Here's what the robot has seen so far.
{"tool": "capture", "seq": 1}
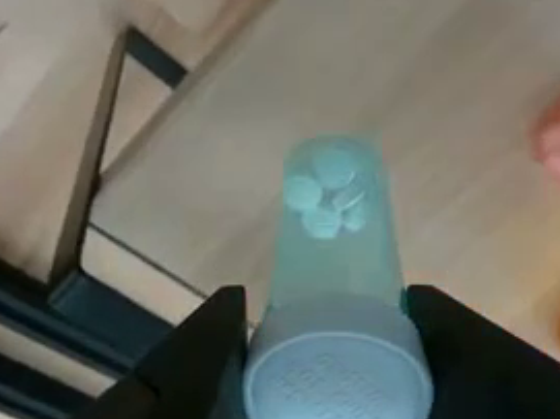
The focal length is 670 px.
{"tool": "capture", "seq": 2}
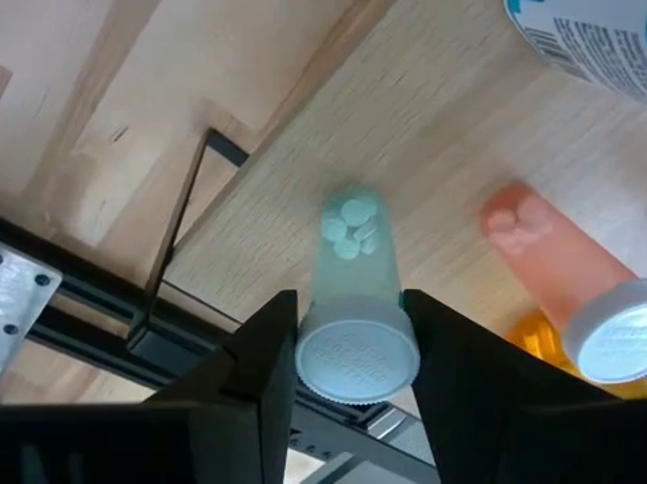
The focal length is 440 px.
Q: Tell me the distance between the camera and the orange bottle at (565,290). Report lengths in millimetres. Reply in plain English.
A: Looking through the camera, the orange bottle at (565,290) is about 126 millimetres away.
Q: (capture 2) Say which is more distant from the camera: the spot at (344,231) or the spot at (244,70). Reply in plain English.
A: Measured from the camera, the farther of the spot at (344,231) and the spot at (244,70) is the spot at (244,70).
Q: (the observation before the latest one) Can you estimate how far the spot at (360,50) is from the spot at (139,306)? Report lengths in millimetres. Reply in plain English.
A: Between the spot at (139,306) and the spot at (360,50), the distance is 79 millimetres.
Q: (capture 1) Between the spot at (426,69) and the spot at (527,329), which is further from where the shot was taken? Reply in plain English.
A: Comparing the spot at (527,329) with the spot at (426,69), the object at greater depth is the spot at (527,329).
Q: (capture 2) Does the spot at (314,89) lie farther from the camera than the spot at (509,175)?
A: no
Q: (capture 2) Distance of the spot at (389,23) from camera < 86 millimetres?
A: no
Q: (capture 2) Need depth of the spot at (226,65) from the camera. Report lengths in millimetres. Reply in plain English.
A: The spot at (226,65) is at a depth of 259 millimetres.
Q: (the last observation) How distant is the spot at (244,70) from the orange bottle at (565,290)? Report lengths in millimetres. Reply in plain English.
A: The straight-line distance between the orange bottle at (565,290) and the spot at (244,70) is 215 millimetres.
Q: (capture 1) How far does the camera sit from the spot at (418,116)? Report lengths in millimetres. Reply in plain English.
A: The spot at (418,116) appears at a camera distance of 172 millimetres.
